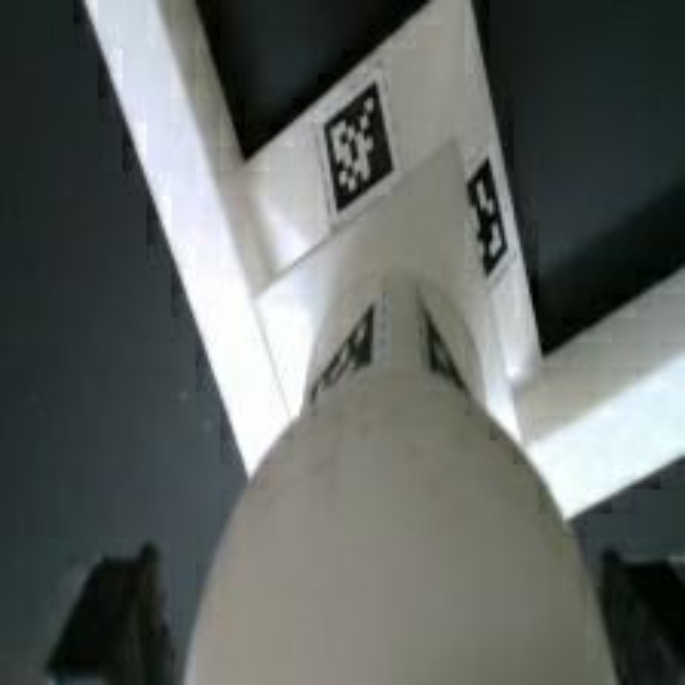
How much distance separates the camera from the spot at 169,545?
0.227 m
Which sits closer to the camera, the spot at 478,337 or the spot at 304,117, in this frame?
the spot at 478,337
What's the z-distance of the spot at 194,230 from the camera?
0.161 m
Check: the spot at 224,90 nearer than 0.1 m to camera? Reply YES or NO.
NO
